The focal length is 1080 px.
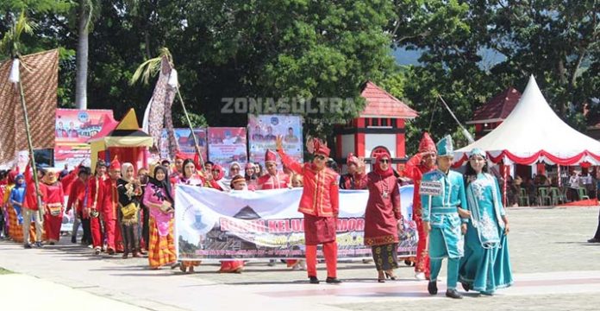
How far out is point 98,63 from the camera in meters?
48.6

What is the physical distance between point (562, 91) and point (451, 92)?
574 centimetres

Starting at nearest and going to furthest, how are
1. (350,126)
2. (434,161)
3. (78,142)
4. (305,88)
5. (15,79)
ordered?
(434,161) → (15,79) → (78,142) → (305,88) → (350,126)

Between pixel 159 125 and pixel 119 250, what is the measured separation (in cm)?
355

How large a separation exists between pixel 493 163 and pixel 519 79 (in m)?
16.8

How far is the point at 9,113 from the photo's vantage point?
2117 centimetres

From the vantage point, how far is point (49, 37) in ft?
156

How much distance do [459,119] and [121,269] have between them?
41736 millimetres

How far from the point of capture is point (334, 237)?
13922 mm

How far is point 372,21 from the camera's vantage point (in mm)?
46469

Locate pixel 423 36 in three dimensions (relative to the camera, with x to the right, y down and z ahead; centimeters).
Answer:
(627, -601, 5462)

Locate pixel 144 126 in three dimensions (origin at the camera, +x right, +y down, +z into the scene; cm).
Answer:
(-365, -68, 2530)

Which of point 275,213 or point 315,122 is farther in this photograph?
point 315,122

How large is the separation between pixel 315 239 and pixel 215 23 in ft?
110

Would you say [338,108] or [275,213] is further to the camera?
[338,108]

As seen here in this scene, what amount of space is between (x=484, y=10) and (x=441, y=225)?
4607cm

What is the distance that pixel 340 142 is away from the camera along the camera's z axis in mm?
54688

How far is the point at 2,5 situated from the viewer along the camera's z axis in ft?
128

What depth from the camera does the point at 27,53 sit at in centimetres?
4175

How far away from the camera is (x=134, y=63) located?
48406 mm

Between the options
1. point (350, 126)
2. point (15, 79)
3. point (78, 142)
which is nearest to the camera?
point (15, 79)

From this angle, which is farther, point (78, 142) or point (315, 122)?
point (315, 122)

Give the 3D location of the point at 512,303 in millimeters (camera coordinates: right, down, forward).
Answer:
(2193, 1526, 11117)
